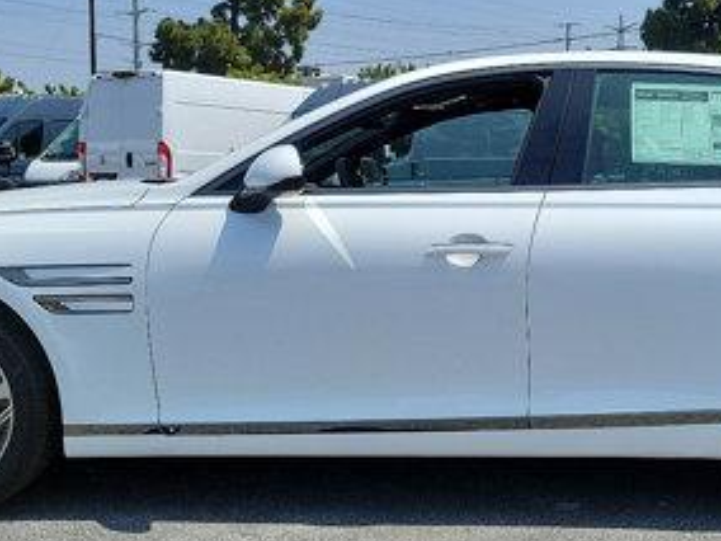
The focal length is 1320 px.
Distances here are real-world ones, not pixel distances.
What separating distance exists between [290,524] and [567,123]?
61.8 inches

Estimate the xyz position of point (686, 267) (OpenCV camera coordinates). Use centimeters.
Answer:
(100, -1, 400)

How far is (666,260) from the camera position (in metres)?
4.01

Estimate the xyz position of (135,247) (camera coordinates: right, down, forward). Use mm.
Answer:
(-703, -72, 4241)

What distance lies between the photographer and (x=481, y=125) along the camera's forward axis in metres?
4.37

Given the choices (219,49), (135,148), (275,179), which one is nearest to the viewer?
(275,179)

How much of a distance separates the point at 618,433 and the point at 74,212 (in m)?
1.89

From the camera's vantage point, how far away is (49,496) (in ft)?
15.1

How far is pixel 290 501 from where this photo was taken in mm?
4508

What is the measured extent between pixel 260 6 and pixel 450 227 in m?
39.1

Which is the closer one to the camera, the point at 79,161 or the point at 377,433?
the point at 377,433

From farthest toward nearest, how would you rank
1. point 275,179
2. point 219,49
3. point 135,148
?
point 219,49 → point 135,148 → point 275,179

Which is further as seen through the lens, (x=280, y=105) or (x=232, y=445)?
(x=280, y=105)

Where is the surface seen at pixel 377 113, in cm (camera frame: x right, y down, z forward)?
(6, -52, 438)

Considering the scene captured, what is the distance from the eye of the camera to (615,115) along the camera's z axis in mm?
4254

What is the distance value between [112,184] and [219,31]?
123 ft

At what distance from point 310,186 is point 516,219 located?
26.9 inches

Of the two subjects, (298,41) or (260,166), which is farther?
(298,41)

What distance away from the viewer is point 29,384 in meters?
4.28

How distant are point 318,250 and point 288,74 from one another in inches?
1535

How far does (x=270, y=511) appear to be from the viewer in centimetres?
440

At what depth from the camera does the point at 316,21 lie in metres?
42.8

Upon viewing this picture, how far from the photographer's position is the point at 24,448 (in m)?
4.30
